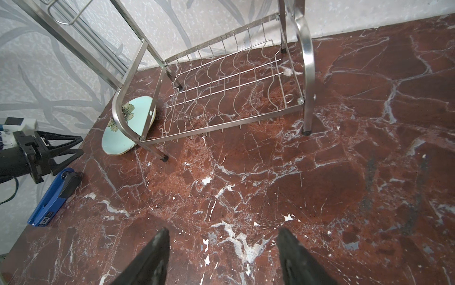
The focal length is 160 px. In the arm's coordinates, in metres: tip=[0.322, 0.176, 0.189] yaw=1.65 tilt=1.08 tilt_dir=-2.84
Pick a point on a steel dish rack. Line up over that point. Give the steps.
Steel dish rack: at (240, 86)
Spot straight below the gripper: (266, 246)
Offset right in the picture ≈ -0.012 m
Offset up in the picture ≈ 0.327 m
Picture right, in the arm's axes = (cos(yaw), sin(yaw)) = (cos(1.65), sin(1.65)) = (-0.079, 0.997)
Picture up, in the arm's axes = (-sin(yaw), cos(yaw)) = (-0.997, -0.079)
Move = offset right · picture right + offset up · picture up = -0.012 · (-0.079, 0.997) + 0.327 · (-0.997, -0.079) = (-0.325, -0.038) m
Target = tip + move = (0.322, 0.176) + (-0.325, -0.038) = (-0.003, 0.138) m
Length of the move = √((-0.325)² + (-0.038)²) = 0.327 m
Lined up before the move (within 0.02 m)? 0.327 ≥ 0.02, so no
